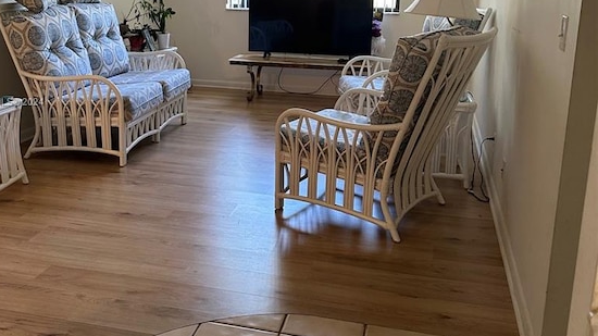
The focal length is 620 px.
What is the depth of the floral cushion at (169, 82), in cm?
489.1
